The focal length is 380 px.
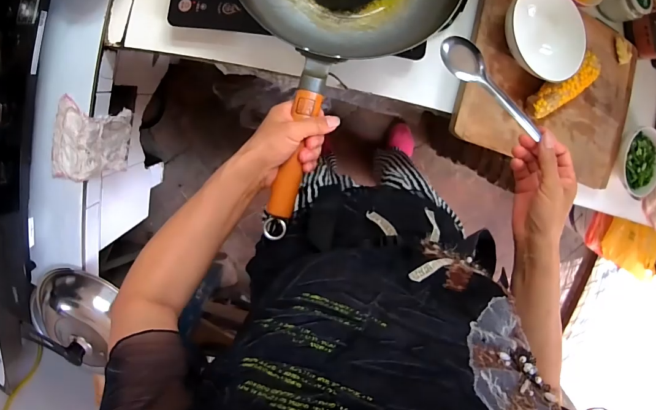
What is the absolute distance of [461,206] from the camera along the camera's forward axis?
4.612 feet

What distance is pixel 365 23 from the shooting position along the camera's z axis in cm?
48.9

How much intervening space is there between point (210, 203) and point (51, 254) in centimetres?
57.5

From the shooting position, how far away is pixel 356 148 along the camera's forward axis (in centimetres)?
136.6

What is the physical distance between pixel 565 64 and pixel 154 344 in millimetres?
662

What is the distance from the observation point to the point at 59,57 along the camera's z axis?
53.3cm

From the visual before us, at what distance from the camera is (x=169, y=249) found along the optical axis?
36.1cm

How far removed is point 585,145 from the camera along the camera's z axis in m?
0.588

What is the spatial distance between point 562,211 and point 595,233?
3.081ft

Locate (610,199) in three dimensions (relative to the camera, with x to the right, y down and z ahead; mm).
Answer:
(623, 10, 657)

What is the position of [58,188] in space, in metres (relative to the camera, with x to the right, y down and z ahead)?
(-0.536, -0.020, 0.616)

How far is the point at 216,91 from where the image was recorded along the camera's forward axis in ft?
4.092

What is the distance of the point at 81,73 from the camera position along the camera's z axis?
1.798ft

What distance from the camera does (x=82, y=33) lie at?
526mm

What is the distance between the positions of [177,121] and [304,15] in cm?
99.6

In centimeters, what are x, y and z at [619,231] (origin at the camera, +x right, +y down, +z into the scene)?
(96.4, 12.0, 96.6)
